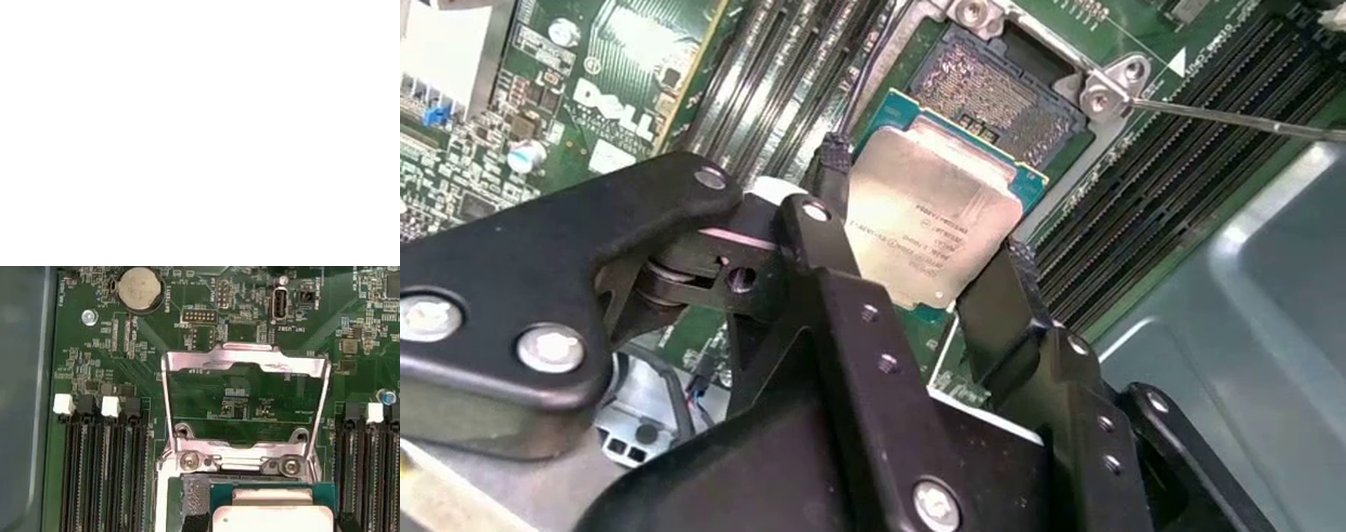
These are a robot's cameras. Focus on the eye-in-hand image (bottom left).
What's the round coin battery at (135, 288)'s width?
2.3 cm.

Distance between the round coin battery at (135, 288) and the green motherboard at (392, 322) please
12.2 cm.

